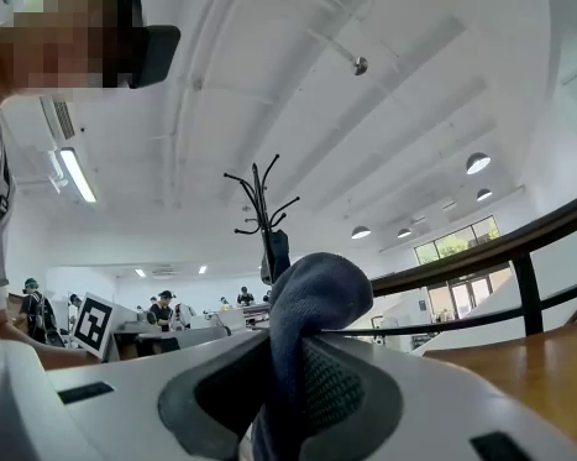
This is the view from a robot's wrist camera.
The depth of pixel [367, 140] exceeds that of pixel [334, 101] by 0.92 m.
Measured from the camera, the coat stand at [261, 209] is 1.08 m away.
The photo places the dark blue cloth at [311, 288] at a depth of 0.10 m.
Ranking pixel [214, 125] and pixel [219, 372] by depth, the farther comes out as pixel [214, 125].
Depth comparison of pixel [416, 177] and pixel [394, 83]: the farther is pixel [416, 177].
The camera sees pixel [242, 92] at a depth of 2.83 m.
